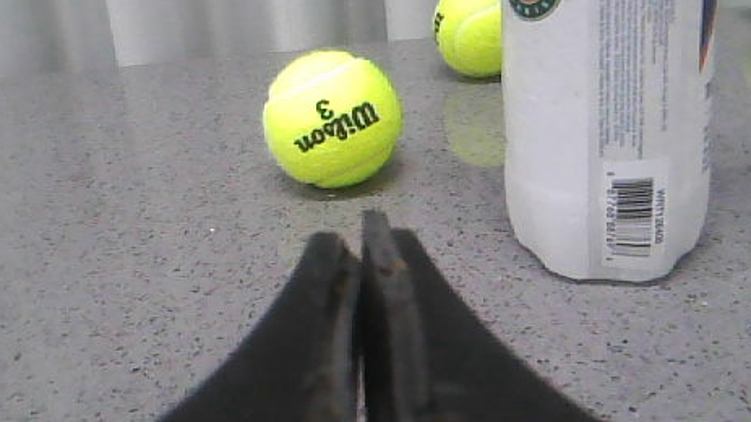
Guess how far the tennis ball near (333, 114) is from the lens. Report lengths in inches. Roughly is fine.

14

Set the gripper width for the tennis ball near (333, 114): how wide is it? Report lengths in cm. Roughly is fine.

7

